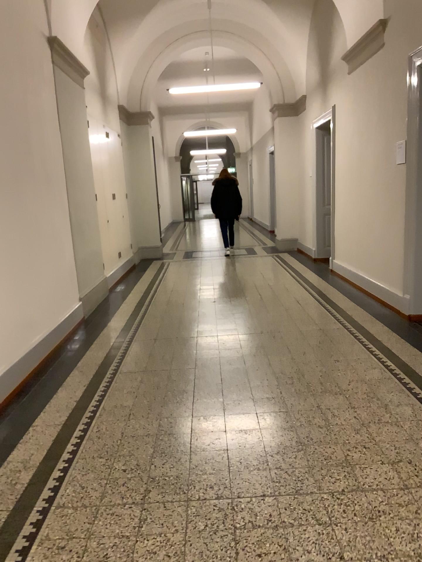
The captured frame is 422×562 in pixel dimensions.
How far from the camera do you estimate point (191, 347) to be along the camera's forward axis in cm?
417

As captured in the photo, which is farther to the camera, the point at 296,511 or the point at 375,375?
the point at 375,375

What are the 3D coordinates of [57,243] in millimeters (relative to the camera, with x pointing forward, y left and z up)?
(4684, 1531, 312)

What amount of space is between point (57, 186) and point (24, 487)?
3.27m

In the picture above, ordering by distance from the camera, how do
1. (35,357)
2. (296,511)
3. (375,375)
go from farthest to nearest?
(35,357)
(375,375)
(296,511)

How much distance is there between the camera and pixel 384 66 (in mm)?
4867

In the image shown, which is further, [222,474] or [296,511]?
[222,474]

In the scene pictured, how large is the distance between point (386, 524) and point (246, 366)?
1.81 meters

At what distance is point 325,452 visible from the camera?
2.43 metres

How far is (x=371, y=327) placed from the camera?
4.32 m

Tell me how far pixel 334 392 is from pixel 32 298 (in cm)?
253

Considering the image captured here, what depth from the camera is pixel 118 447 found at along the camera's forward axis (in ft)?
8.52

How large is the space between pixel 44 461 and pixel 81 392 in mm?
872

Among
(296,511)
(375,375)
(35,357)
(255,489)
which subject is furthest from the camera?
(35,357)

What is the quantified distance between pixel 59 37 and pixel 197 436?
14.6ft

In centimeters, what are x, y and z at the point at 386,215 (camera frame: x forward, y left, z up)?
(498, -188, 64)

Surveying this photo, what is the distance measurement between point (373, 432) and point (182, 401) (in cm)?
121

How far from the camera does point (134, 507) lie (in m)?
2.09

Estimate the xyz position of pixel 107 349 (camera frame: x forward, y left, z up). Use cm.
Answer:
(415, 91, -66)

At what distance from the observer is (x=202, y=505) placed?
208 centimetres

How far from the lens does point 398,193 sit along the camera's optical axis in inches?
186

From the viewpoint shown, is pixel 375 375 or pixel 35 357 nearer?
pixel 375 375

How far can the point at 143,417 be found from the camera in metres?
2.94
